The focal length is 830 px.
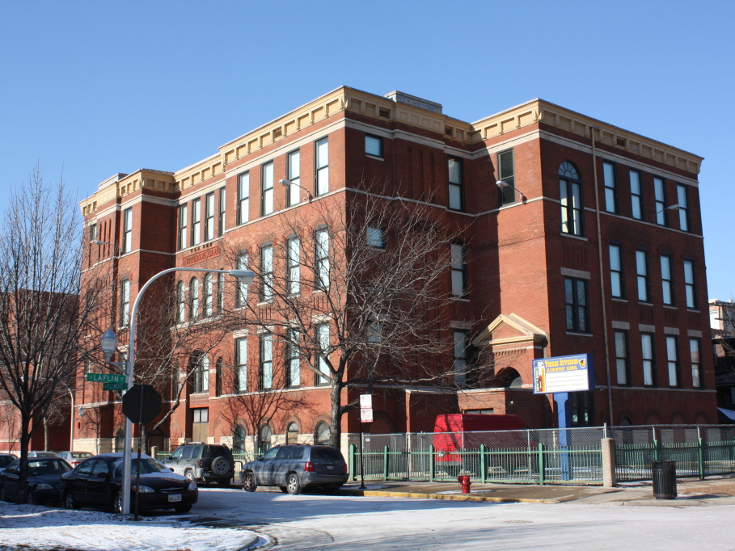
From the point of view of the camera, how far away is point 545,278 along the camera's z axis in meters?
35.0

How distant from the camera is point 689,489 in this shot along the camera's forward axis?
23.3 m

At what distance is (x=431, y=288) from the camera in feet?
113

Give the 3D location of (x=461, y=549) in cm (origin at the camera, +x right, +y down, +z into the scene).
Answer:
(135, 394, 1192)

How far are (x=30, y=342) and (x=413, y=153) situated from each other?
19232 mm

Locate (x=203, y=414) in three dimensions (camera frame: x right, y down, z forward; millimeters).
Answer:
(-8444, 7133, 42604)

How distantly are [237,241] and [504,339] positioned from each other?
43.9 feet

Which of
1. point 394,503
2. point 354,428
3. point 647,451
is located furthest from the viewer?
point 354,428

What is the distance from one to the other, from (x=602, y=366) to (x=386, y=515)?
2120cm

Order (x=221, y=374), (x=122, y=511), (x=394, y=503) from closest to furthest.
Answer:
(x=122, y=511) < (x=394, y=503) < (x=221, y=374)

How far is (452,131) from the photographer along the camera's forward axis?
3853 centimetres

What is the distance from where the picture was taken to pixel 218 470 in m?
29.5

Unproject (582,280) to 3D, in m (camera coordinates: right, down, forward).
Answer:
(9.57, 0.23, 36.97)

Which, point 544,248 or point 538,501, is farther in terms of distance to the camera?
point 544,248

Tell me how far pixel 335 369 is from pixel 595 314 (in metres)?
12.5

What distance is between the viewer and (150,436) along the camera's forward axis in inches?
1776

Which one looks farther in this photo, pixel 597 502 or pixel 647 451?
pixel 647 451

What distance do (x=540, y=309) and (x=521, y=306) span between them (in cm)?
114

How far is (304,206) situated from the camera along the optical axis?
35.4 meters

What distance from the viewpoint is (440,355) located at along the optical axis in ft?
117

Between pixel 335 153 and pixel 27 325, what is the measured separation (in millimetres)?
15736

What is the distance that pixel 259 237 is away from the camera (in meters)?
38.0

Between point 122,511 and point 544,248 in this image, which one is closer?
point 122,511
